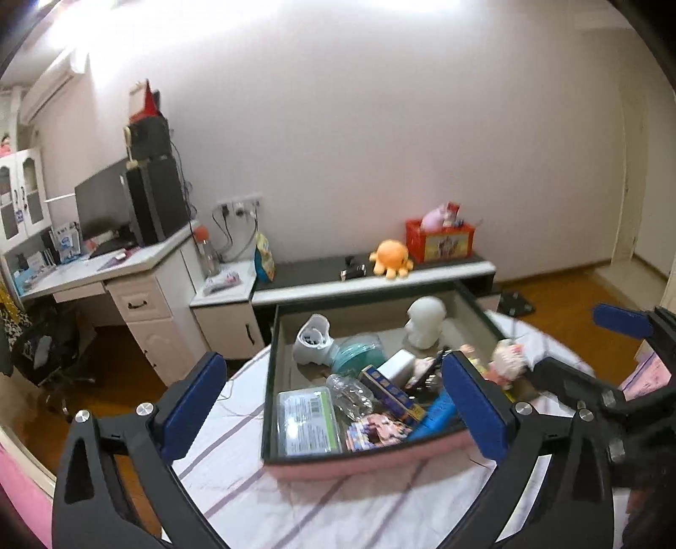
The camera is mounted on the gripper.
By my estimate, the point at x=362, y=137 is 112.4 centimetres from the camera.
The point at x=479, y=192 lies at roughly 128.7 centimetres from the camera.
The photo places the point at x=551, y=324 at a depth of 118.2 centimetres.
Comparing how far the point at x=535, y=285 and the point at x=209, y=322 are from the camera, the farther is the point at x=535, y=285.
